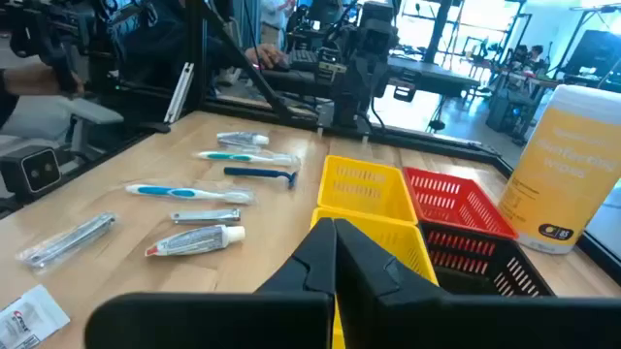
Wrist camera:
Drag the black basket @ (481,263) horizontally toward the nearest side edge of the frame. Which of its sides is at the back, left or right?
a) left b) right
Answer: a)
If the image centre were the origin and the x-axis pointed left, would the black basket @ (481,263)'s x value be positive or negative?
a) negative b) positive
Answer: a)
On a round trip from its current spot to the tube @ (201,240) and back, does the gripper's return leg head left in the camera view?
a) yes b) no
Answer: b)
